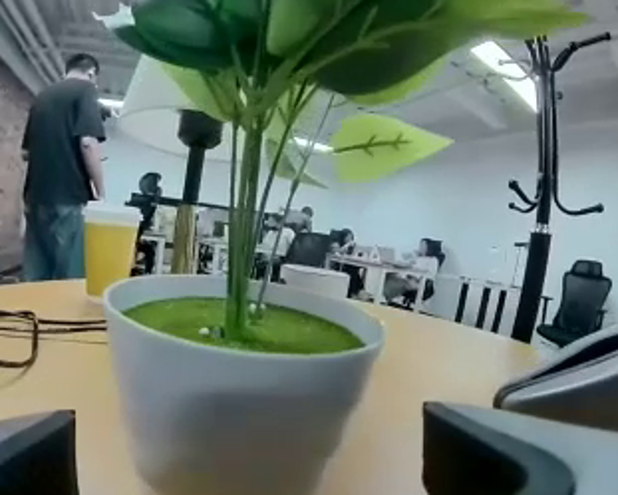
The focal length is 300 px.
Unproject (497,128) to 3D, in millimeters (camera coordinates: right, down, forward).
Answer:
(2510, -1565, 3643)

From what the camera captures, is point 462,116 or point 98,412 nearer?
point 98,412

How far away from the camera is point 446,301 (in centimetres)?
422.3

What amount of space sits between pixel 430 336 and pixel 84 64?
78.54 inches

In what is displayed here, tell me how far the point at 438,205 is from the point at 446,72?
6.633 feet

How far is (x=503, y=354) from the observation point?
1.386ft

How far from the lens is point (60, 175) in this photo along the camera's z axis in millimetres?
1119

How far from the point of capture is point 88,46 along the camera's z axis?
2463mm

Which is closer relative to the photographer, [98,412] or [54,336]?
[98,412]

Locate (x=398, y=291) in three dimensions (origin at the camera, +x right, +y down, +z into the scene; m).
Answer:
(1.276, 0.610, 4.254)

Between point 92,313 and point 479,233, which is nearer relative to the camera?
point 92,313

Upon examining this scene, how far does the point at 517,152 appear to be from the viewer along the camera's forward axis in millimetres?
3560

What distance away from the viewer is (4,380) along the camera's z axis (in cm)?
13.5

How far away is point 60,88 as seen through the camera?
1.123 metres

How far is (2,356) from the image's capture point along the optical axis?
160 mm

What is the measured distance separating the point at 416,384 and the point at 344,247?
4.334 m

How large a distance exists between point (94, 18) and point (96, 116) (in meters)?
2.385

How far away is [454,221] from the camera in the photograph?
4.289 m

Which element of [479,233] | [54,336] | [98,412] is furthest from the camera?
[479,233]

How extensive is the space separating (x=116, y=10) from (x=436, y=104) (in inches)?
157.80

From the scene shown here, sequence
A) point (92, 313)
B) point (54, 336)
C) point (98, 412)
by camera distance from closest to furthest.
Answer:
point (98, 412) → point (54, 336) → point (92, 313)

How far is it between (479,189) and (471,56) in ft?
6.185

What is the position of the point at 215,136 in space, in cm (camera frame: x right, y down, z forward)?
(-8.8, -11.0, 27.5)
